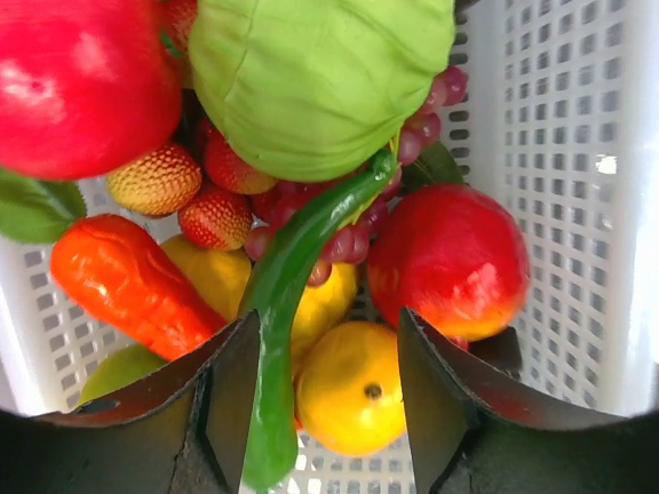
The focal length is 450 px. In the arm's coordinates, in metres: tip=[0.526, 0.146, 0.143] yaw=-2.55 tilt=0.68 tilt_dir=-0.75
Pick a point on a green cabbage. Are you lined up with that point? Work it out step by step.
Green cabbage: at (315, 68)
Going straight down, the gripper lands at: (357, 267)
Error right in the picture ≈ -0.001 m
Error up in the picture ≈ 0.076 m
Picture right, in the arm's axes = (cos(yaw), sin(yaw)) = (cos(-2.55), sin(-2.55)) = (-0.830, -0.558)
Picture up, in the arm's axes = (-sin(yaw), cos(yaw)) = (0.558, -0.830)
Move = error right × picture right + error up × picture up = -0.001 × (-0.830, -0.558) + 0.076 × (0.558, -0.830) = (0.043, -0.063) m
Target = tip + move = (0.526, 0.146) + (0.043, -0.063) = (0.569, 0.083) m
Length of the move = √(0.043² + (-0.063)²) = 0.076 m
Lined up (within 0.02 m)? 0.076 ≥ 0.02, so no
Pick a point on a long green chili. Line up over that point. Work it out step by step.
Long green chili: at (286, 285)
Going straight down, the gripper lands at: (357, 267)
Error right in the picture ≈ -0.019 m
Error up in the picture ≈ 0.006 m (measured parallel to the ground, though from here the point appears below the landing spot)
Picture right, in the arm's axes = (cos(yaw), sin(yaw)) = (cos(-2.55), sin(-2.55)) = (-0.830, -0.558)
Picture up, in the arm's axes = (-sin(yaw), cos(yaw)) = (0.558, -0.830)
Move = error right × picture right + error up × picture up = -0.019 × (-0.830, -0.558) + 0.006 × (0.558, -0.830) = (0.019, 0.006) m
Target = tip + move = (0.526, 0.146) + (0.019, 0.006) = (0.545, 0.152) m
Length of the move = √(0.019² + 0.006²) = 0.01992 m
Already lined up (within 0.02 m)? 0.01992 < 0.02, so yes
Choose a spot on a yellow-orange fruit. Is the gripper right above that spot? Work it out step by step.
Yellow-orange fruit: at (349, 388)
Going straight down, the gripper lands at: (357, 267)
Error right in the picture ≈ 0.003 m
Error up in the picture ≈ -0.041 m
Picture right, in the arm's axes = (cos(yaw), sin(yaw)) = (cos(-2.55), sin(-2.55)) = (-0.830, -0.558)
Picture up, in the arm's axes = (-sin(yaw), cos(yaw)) = (0.558, -0.830)
Move = error right × picture right + error up × picture up = 0.003 × (-0.830, -0.558) + (-0.041) × (0.558, -0.830) = (-0.025, 0.032) m
Target = tip + move = (0.526, 0.146) + (-0.025, 0.032) = (0.501, 0.178) m
Length of the move = √((-0.025)² + 0.032²) = 0.041 m
Lined up (within 0.02 m)? 0.041 ≥ 0.02, so no
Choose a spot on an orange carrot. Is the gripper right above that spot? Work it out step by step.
Orange carrot: at (132, 285)
Going straight down, the gripper lands at: (357, 267)
Error right in the picture ≈ -0.084 m
Error up in the picture ≈ 0.004 m
Picture right, in the arm's axes = (cos(yaw), sin(yaw)) = (cos(-2.55), sin(-2.55)) = (-0.830, -0.558)
Picture up, in the arm's axes = (-sin(yaw), cos(yaw)) = (0.558, -0.830)
Move = error right × picture right + error up × picture up = -0.084 × (-0.830, -0.558) + 0.004 × (0.558, -0.830) = (0.072, 0.044) m
Target = tip + move = (0.526, 0.146) + (0.072, 0.044) = (0.598, 0.190) m
Length of the move = √(0.072² + 0.044²) = 0.084 m
Lined up (within 0.02 m)? 0.084 ≥ 0.02, so no
